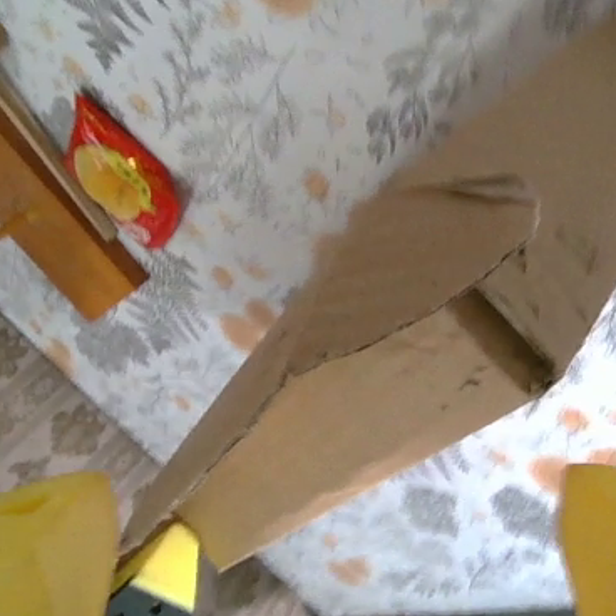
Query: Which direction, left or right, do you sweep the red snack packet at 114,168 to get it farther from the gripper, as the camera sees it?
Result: Left.
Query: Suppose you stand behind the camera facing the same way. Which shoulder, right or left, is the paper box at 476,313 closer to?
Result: Right.
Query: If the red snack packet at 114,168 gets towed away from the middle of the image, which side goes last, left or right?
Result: Right.
